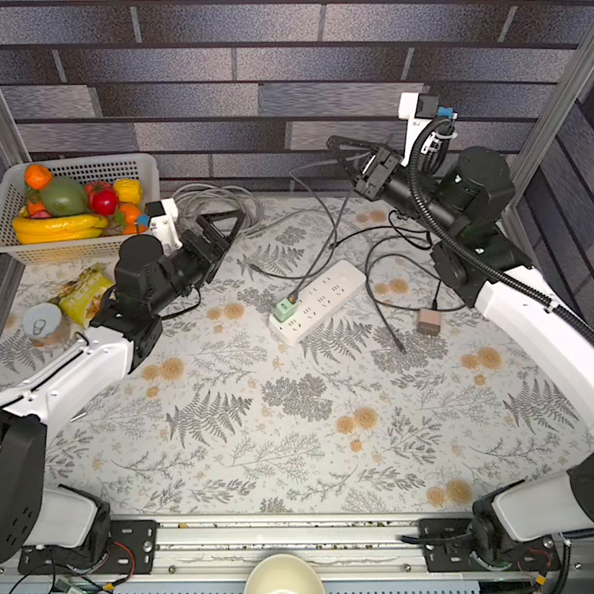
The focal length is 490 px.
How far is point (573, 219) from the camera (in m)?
1.037
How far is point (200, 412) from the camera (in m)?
0.892
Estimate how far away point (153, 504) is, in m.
0.798
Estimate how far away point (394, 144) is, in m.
1.172
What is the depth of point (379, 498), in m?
0.803
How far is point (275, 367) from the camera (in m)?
0.947
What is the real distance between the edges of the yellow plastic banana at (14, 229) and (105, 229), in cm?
19.6
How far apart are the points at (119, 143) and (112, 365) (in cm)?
69.8
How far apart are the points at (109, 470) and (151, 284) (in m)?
0.388
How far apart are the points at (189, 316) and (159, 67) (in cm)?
51.5
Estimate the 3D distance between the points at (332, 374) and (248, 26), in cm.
68.6
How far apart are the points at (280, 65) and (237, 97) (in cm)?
11.6
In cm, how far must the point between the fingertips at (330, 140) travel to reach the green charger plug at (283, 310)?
38.3
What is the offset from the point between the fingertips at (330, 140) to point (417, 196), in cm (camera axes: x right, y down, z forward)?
9.7, 8.2, -6.4
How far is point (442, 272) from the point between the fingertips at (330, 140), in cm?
22.8
